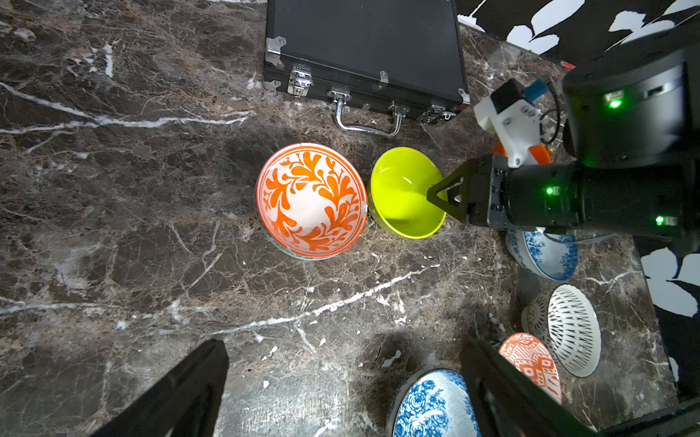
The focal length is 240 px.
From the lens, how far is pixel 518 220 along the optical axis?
0.749 ft

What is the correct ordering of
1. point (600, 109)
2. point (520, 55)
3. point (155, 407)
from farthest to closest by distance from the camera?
point (520, 55)
point (600, 109)
point (155, 407)

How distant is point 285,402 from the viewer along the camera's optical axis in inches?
10.11

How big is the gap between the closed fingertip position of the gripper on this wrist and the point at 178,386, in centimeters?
5.4

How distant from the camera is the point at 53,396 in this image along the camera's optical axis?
0.20 metres

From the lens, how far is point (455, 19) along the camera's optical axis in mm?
393

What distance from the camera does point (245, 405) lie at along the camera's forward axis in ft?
0.80

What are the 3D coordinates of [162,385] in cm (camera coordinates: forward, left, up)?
(6.9, 5.1, -4.6)

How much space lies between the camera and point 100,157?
0.819 ft

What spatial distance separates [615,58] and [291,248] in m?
0.25

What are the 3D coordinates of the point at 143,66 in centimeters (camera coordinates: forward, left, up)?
(28.2, 23.1, 15.7)

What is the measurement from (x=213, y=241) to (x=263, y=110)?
0.17 m

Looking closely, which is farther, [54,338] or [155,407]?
[54,338]

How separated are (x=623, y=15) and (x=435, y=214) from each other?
662mm

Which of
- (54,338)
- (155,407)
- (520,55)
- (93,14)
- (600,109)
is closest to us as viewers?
(155,407)

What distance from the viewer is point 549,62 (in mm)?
595

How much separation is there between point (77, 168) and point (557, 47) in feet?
3.01

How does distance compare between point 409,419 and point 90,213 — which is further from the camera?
point 409,419

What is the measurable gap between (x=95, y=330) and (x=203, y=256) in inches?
4.01

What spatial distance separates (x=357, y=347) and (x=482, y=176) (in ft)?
0.74

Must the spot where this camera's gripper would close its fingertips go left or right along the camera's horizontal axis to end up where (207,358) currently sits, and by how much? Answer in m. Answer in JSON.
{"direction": "left", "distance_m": 0.045}

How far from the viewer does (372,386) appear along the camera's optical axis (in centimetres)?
29.1

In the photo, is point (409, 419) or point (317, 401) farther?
point (409, 419)

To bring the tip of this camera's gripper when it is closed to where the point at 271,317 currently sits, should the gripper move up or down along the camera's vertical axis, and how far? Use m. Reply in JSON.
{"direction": "down", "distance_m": 0.058}

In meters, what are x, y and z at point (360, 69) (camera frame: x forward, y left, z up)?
(0.309, -0.021, 0.168)

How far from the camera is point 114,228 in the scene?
0.790ft

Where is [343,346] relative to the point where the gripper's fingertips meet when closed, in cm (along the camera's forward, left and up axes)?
(19.4, 0.0, -9.9)
